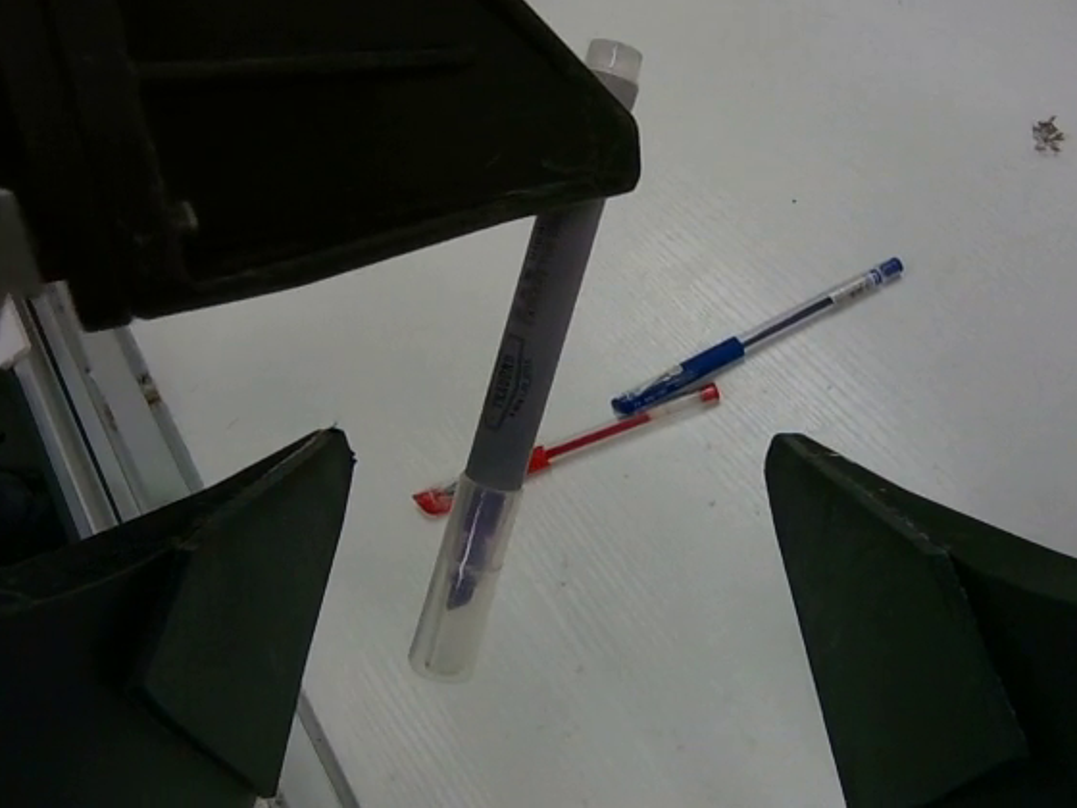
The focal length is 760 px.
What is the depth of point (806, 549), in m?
0.124
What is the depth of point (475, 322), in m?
0.391
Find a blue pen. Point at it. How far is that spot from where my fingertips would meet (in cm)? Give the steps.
Where the fingertips would meet: at (552, 449), depth ≈ 14.9 cm
Blue pen: at (710, 360), depth ≈ 34.8 cm
Forward = object depth − fingertip depth = 34.8 − 14.9 = 19.9 cm
Right of the fingertips ≈ 7.2 cm
Down from the fingertips ≈ -1.3 cm
Distance = √(forward² + right² + down²) = √(19.9² + 7.2² + (-1.3)²) = 21.2 cm
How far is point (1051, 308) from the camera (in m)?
0.328
